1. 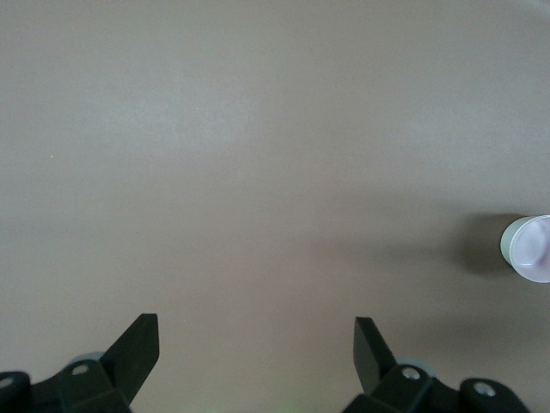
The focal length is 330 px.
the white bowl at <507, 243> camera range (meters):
0.590
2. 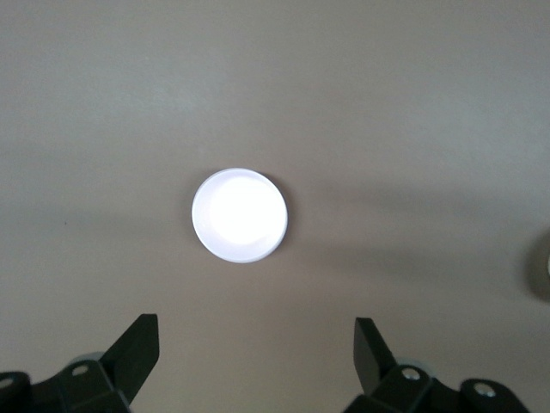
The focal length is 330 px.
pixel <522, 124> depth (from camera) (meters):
0.428
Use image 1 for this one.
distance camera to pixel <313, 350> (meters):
0.651
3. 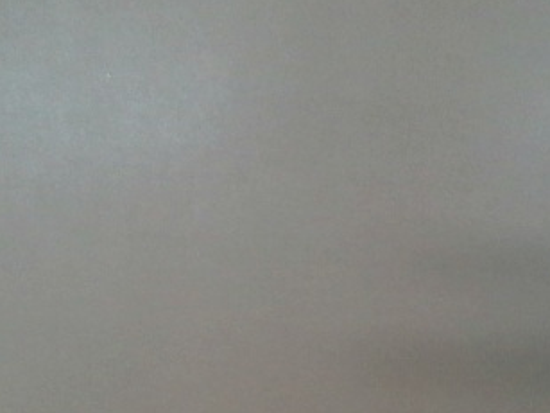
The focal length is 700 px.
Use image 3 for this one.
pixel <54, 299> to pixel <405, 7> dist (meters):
0.396
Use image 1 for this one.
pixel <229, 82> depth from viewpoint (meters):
0.585
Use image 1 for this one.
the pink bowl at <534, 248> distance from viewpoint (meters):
0.588
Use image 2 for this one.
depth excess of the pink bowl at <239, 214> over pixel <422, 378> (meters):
0.350
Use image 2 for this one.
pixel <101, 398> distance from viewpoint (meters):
0.088
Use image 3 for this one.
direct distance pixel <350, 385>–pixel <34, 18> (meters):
0.419
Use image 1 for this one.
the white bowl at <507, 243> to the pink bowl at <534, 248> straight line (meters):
0.049
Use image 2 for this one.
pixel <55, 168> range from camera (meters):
0.452
